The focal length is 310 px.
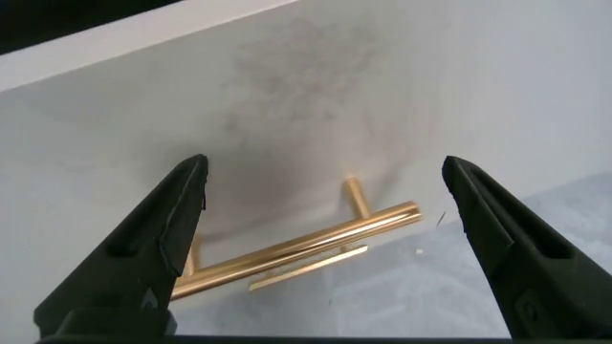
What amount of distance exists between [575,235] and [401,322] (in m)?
0.36

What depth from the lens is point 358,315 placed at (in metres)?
0.56

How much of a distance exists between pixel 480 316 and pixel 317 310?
0.28 meters

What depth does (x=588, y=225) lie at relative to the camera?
568mm

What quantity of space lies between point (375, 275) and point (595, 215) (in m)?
0.42

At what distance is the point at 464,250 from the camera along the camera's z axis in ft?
1.91

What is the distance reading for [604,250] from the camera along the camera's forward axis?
543 mm

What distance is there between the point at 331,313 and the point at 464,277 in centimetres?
24.9

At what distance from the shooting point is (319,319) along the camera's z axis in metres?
0.57

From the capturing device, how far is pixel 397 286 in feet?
1.89

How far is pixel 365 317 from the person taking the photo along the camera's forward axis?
22.04 inches

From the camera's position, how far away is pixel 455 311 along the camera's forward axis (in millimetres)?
536

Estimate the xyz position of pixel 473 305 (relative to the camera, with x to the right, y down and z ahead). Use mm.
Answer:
(293, 231, 535)

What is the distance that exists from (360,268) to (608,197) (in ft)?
1.61

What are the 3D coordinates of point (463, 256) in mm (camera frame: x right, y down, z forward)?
(297, 158, 579)

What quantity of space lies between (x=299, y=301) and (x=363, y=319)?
123mm

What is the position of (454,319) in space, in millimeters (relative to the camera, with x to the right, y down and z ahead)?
(257, 253, 530)

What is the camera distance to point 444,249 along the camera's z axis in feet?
1.94
